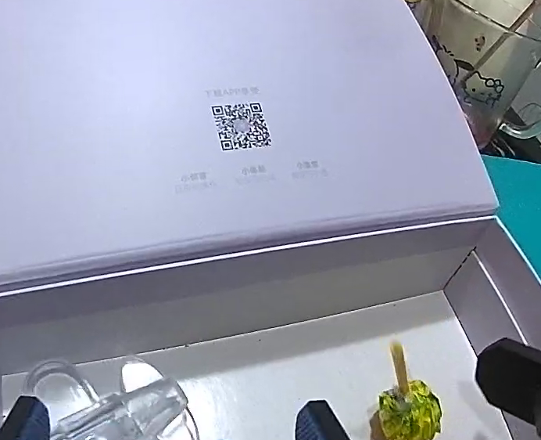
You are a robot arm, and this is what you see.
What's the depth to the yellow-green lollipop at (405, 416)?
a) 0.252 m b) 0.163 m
b
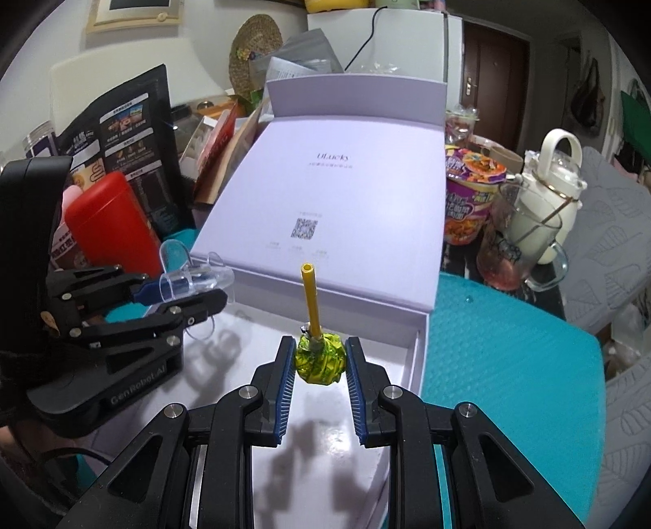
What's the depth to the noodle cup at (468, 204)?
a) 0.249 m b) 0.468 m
a
